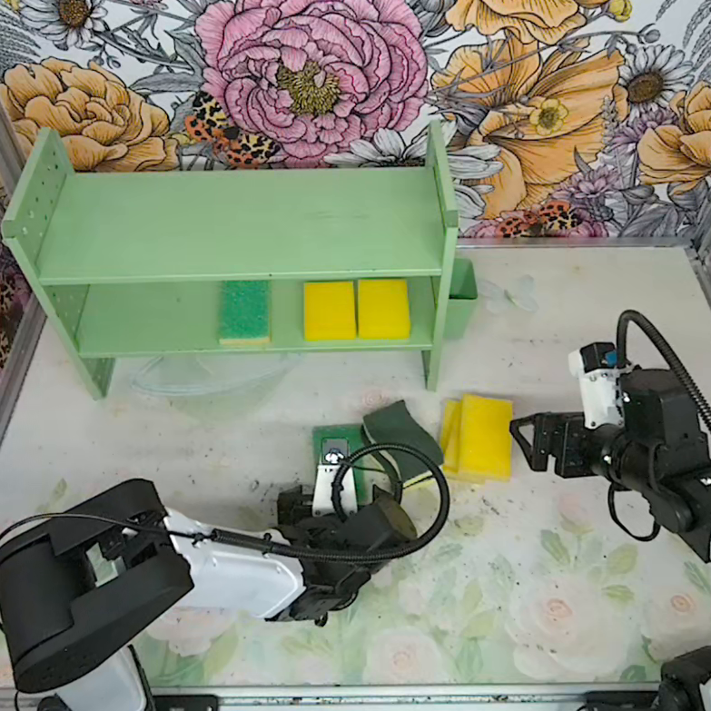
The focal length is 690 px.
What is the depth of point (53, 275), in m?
0.829
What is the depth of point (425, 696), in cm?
78.7
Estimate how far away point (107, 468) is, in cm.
96.5
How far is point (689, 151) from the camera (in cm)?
115.2
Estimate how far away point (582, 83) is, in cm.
104.9
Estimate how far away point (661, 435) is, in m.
0.641
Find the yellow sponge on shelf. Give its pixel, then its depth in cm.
(383, 303), 95.6 cm
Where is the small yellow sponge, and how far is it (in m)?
(329, 307), 0.951 m
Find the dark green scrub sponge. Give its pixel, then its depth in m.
(394, 419), 0.962 m
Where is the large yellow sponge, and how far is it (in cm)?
(477, 449), 91.6 cm
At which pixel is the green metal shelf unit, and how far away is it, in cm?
(114, 286), 101.3 cm
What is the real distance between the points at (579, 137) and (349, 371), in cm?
53.1
